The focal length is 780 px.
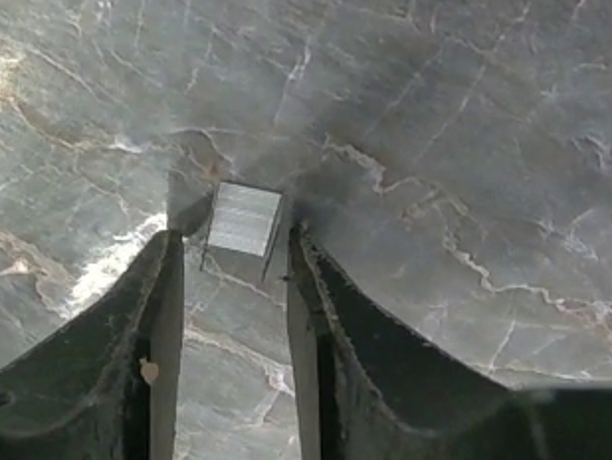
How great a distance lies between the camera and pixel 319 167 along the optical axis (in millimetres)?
138

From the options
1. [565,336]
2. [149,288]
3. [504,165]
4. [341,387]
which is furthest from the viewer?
[565,336]

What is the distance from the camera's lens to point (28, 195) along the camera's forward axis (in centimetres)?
14.8

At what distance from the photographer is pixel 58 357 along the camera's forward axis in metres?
0.088

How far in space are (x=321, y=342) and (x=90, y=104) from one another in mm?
61

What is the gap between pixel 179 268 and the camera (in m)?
0.148

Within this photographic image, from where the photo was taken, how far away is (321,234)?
0.494 feet

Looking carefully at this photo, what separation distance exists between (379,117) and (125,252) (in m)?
0.061

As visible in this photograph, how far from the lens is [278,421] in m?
0.199

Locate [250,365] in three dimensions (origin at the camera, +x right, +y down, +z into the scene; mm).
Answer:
(-13, 31, 183)

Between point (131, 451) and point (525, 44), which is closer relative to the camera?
point (131, 451)

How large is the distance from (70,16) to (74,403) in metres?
0.069

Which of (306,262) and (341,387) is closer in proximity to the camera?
(341,387)

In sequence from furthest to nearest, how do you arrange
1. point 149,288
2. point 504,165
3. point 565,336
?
point 565,336, point 504,165, point 149,288

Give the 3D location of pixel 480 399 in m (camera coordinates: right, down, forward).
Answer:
(0.016, 0.016, 0.075)

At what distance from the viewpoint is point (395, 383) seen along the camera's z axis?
0.267 ft

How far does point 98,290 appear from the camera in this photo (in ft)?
0.549

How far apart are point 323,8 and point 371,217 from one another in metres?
0.044

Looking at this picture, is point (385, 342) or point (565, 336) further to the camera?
point (565, 336)

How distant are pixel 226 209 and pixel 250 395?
0.206ft

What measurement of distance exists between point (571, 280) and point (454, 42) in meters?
0.060

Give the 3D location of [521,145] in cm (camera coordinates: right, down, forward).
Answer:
(3.6, -1.4, 13.2)

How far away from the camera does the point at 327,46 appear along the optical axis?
0.120 metres
